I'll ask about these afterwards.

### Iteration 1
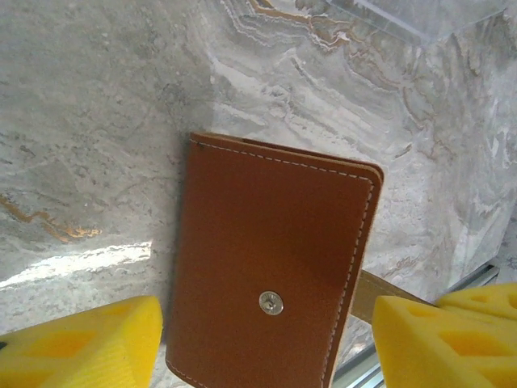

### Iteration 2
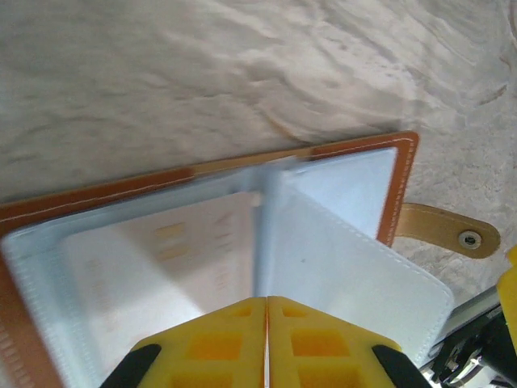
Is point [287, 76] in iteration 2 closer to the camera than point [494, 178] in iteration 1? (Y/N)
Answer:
Y
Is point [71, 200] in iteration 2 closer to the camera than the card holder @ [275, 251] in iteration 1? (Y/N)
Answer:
Y
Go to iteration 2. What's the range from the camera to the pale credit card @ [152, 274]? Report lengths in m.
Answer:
0.097 m
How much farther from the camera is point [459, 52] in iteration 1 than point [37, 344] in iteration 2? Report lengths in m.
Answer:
0.175 m
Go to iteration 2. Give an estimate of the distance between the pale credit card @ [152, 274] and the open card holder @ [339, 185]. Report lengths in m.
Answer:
0.075 m
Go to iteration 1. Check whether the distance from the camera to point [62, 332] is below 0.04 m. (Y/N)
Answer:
N
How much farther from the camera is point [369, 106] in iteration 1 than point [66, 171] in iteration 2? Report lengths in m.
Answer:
0.123 m
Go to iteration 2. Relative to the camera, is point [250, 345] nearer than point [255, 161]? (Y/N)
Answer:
Y
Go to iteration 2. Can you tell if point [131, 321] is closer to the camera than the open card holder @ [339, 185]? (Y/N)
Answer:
Y
